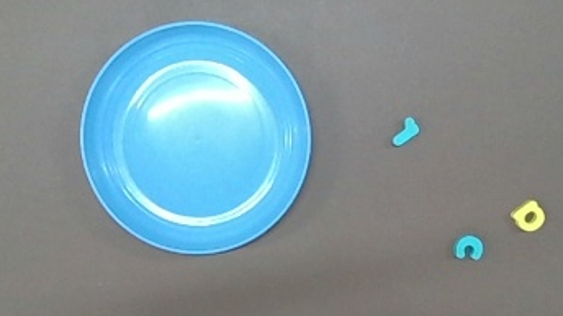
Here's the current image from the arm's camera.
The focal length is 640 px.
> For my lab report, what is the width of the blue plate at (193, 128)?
Around 19.8 centimeters across.
